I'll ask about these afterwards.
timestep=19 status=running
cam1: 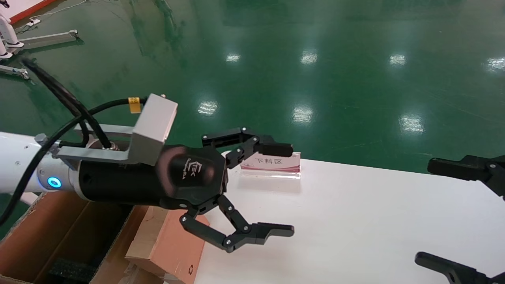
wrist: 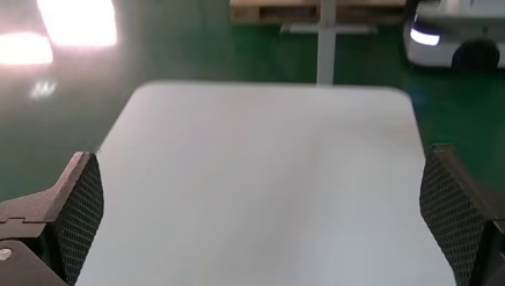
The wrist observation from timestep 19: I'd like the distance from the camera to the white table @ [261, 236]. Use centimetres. Approximately 69.4 cm.
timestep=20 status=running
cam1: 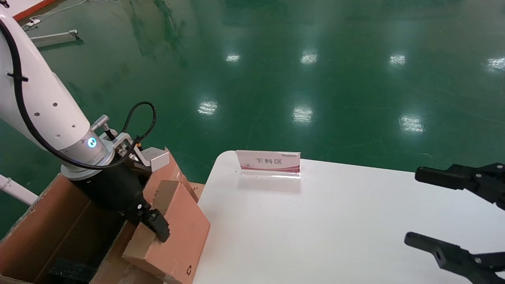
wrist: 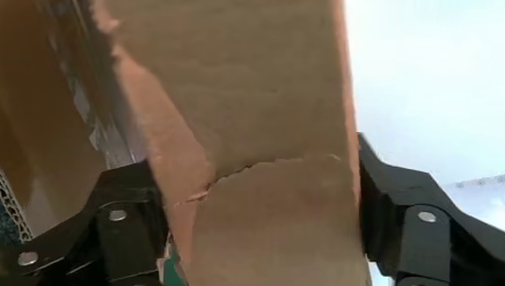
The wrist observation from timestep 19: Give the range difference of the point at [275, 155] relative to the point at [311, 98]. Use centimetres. Approximately -14.0 cm.
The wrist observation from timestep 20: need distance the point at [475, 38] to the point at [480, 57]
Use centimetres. Best guess: 1.8 cm.
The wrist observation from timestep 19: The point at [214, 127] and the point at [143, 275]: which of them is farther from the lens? My answer is the point at [214, 127].
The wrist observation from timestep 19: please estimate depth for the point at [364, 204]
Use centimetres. Close to 75.9 cm.
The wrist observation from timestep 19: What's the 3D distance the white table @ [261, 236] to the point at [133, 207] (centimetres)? Best guess: 18.6 cm.
